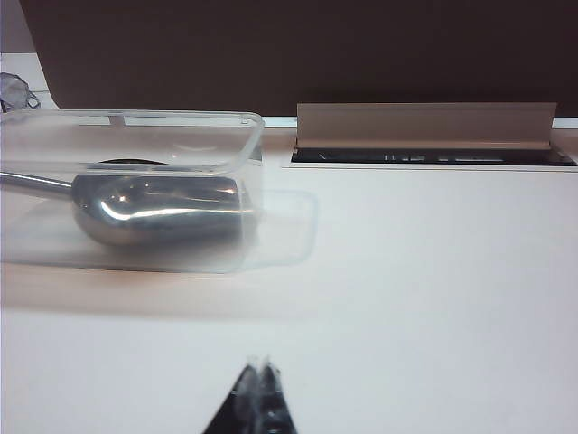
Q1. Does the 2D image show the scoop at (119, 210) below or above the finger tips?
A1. Above.

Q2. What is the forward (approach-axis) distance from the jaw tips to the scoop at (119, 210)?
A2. 23.7 cm.

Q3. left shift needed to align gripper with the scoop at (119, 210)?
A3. Yes.

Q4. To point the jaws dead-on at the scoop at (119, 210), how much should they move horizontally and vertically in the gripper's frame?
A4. 13.7 cm to the left and 5.3 cm down.

